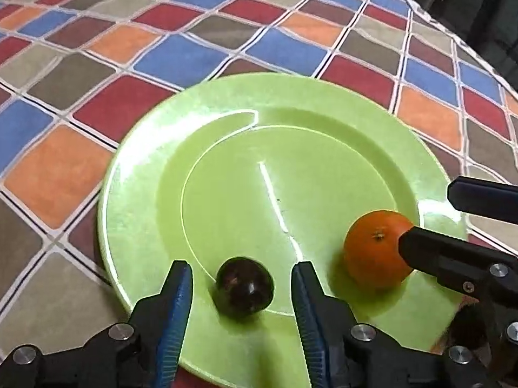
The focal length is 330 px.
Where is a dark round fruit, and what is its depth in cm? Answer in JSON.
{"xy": [244, 287], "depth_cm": 14.0}
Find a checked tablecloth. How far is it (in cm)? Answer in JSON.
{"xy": [40, 122], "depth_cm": 22.8}
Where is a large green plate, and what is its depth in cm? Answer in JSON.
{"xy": [284, 144], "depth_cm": 22.3}
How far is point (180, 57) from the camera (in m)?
0.290
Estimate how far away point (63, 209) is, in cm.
18.4
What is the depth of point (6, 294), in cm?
14.7
